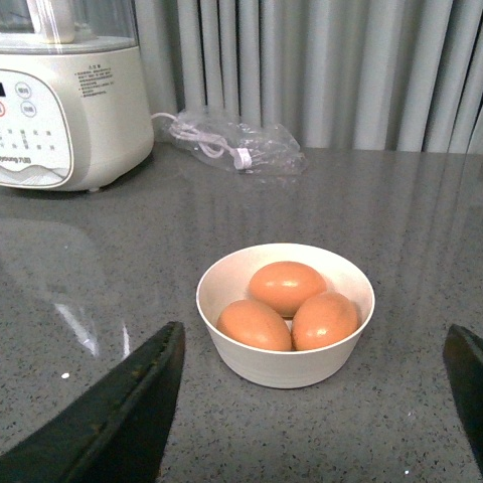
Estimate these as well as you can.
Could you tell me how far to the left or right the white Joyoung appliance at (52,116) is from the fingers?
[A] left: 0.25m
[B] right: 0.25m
[A] left: 0.25m
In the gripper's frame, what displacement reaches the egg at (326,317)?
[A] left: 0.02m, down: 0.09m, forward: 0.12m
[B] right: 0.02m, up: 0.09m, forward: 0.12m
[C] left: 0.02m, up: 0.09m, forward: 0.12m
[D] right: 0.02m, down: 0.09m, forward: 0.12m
[D] right: 0.02m, down: 0.09m, forward: 0.12m
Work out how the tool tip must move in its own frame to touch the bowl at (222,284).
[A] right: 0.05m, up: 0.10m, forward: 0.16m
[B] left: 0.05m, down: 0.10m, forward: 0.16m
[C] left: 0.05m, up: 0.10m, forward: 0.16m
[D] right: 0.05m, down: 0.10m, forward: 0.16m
[B] left: 0.05m, down: 0.10m, forward: 0.16m
